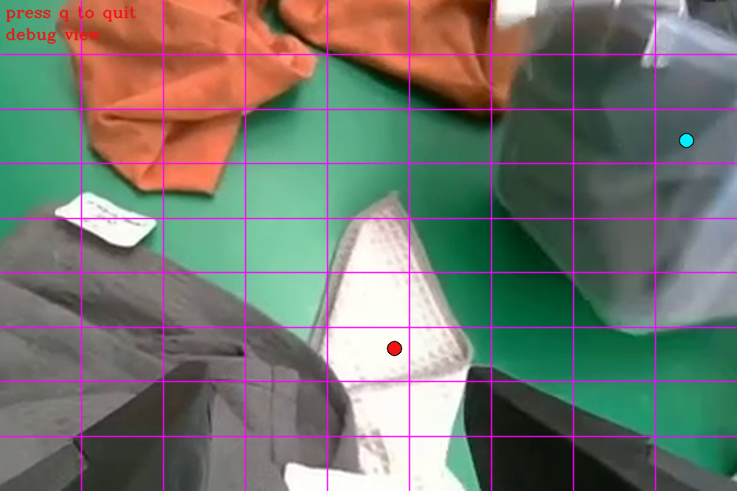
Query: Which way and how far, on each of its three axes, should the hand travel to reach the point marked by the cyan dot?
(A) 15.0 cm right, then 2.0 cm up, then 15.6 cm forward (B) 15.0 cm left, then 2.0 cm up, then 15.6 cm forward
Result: (A)
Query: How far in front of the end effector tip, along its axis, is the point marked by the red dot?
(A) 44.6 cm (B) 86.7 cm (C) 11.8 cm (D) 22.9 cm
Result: (D)
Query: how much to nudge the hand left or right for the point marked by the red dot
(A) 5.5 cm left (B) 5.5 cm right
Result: (B)
